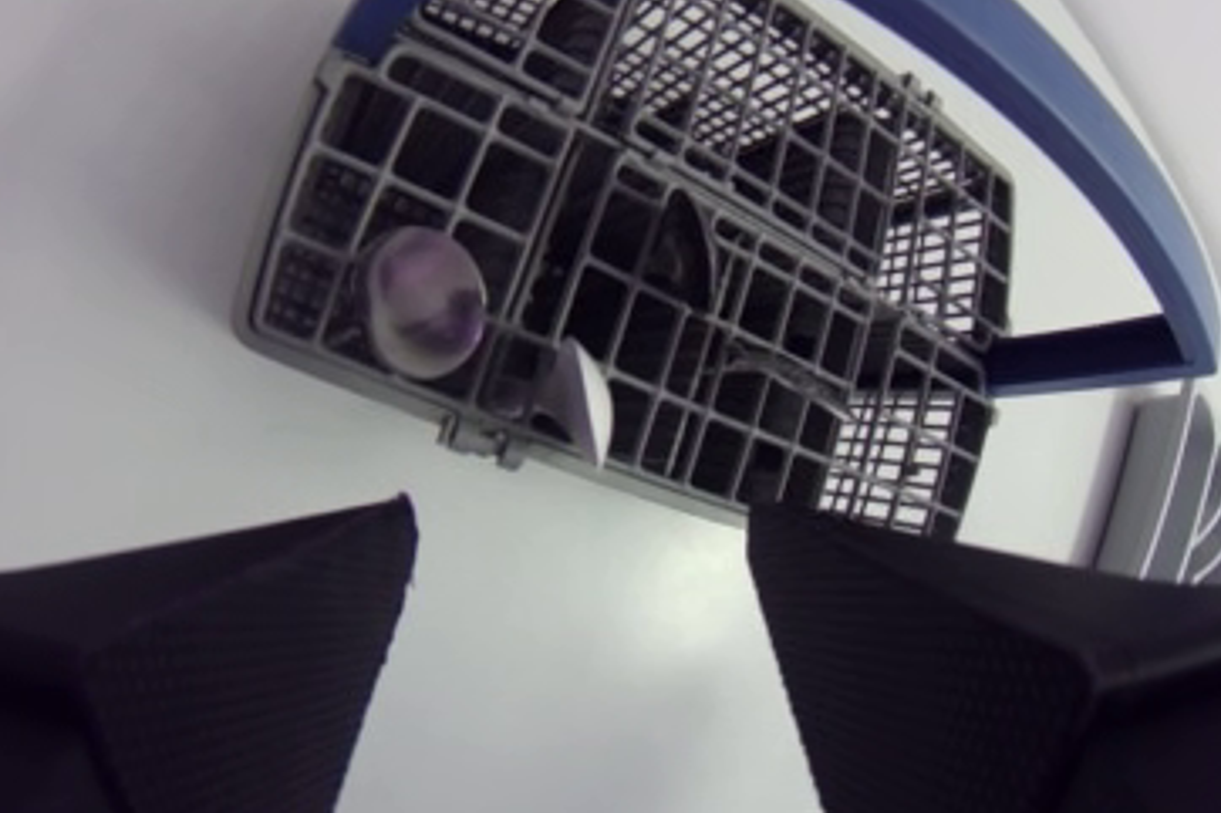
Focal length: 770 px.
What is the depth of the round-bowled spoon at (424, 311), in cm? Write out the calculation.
Actual size ~ 2.9 cm
Edge pixels: (424, 227), (424, 379)
Size in pixels = 379 - 227 = 152 px
Depth = focal length * actual size / size in pixels = 770 * 2.9 / 152 = 14.7 cm
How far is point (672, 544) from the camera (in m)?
0.311
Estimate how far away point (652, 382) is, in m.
0.178
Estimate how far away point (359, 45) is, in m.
0.149
